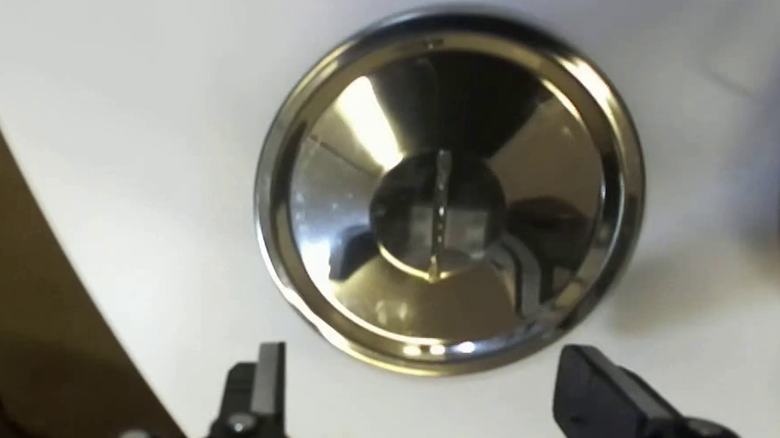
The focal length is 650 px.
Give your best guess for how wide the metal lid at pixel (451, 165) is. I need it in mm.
100
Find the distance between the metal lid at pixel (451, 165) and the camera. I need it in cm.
17.2
